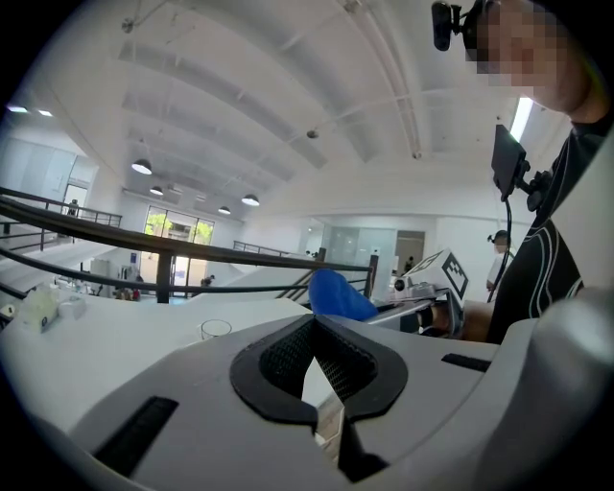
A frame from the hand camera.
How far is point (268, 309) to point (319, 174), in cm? about 415.0cm
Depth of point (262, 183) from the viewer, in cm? about 508.3cm
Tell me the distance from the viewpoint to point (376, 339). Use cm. about 6.8cm
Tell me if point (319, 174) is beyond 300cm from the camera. yes
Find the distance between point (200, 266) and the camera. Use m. about 4.756m
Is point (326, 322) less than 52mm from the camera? no
